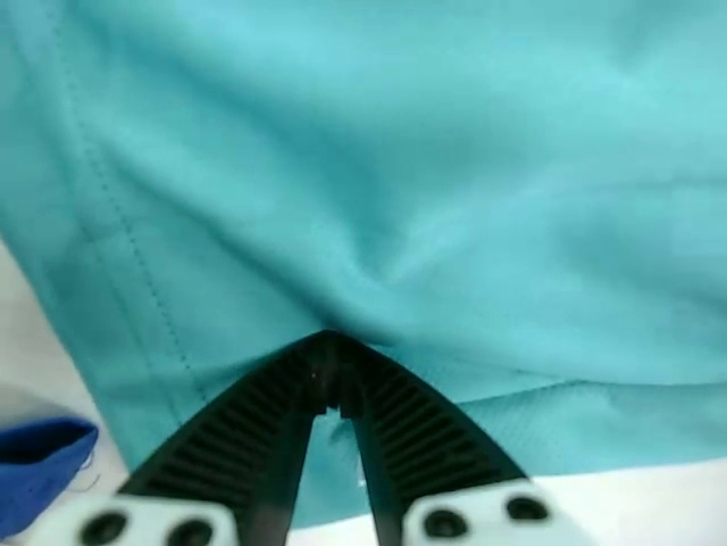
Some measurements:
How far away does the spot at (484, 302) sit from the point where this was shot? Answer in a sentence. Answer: The distance between the lens and the spot at (484, 302) is 119 mm.
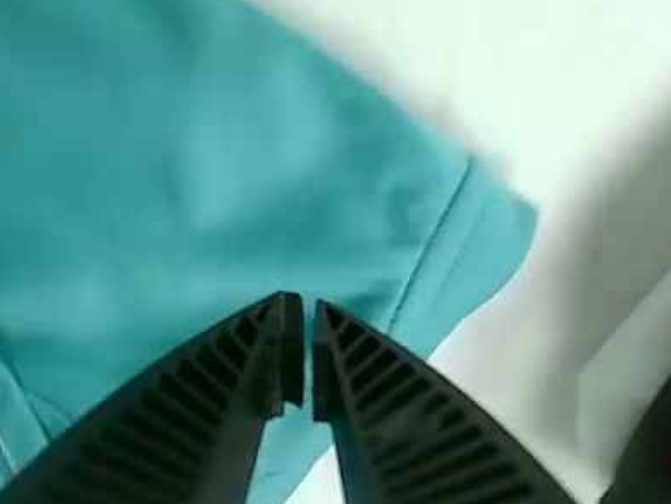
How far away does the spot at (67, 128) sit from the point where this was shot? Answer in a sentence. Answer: The distance between the lens and the spot at (67, 128) is 190 mm.
